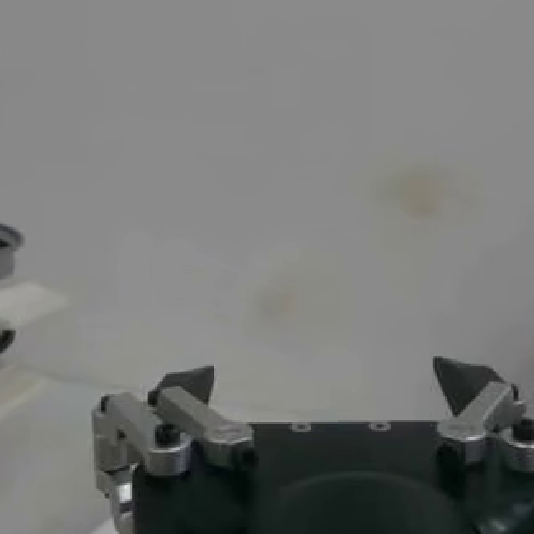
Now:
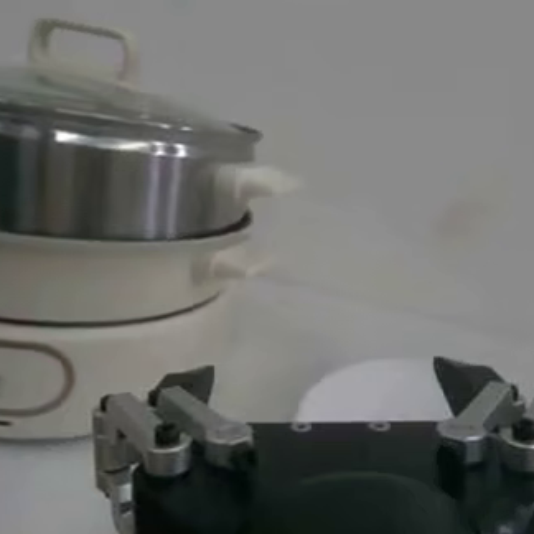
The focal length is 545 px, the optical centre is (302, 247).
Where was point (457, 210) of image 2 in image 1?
[278, 295]
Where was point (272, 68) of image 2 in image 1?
[78, 152]
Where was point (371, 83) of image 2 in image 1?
[185, 169]
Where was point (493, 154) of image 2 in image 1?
[309, 238]
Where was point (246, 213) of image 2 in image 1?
[3, 335]
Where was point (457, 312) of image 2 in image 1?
[284, 399]
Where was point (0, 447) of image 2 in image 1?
out of view
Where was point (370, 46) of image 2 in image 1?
[181, 132]
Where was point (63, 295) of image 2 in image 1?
out of view
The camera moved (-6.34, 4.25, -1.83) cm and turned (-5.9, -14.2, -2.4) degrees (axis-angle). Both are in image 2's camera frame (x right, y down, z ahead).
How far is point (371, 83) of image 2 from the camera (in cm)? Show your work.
In image 1: (185, 169)
Lens distortion: small
Without the rotation = (185, 169) rotated by (5.9, 14.2, 2.4) degrees = (325, 111)
Shift in x = 325 - 371 = -46 px
Pixels from centre = 325 - 302 = 23 px
Depth = (focal length * move right - pixels from centre * move ahead) / shift = (545 * (-6.34) - 23 * (-1.83)) / (-46) = (-3455.3 - (-42.09)) / (-46) = -3413.21 / (-46) = 74.2 cm
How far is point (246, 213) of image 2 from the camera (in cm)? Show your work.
In image 1: (3, 335)
Lens distortion: small
Without the rotation = (3, 335) rotated by (5.9, 14.2, 2.4) degrees = (161, 264)
Shift in x = 161 - 246 = -85 px
Pixels from centre = 161 - 302 = -141 px
Depth = (focal length * move right - pixels from centre * move ahead) / shift = (545 * (-6.34) - (-141) * (-1.83)) / (-85) = (-3455.3 - 258.03) / (-85) = -3713.33 / (-85) = 43.7 cm
